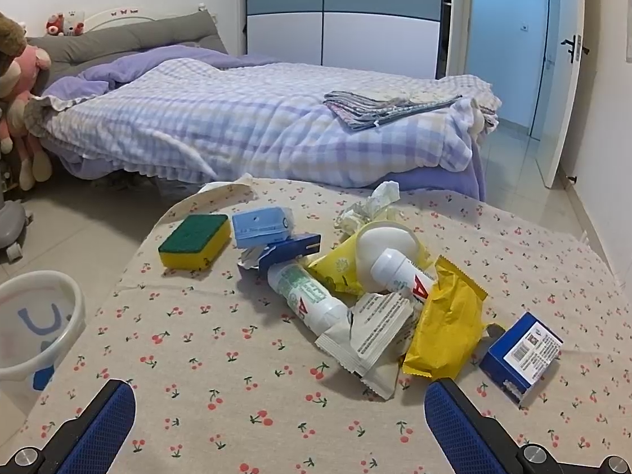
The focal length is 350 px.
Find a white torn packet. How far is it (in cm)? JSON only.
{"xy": [370, 338], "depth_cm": 26.7}
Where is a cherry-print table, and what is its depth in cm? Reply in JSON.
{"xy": [280, 450], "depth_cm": 22.9}
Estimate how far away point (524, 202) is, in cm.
144.3
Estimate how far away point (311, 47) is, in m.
2.208
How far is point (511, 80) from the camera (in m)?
2.718
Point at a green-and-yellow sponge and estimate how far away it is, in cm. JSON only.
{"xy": [194, 239], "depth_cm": 38.7}
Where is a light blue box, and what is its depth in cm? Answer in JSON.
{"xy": [260, 226], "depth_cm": 32.7}
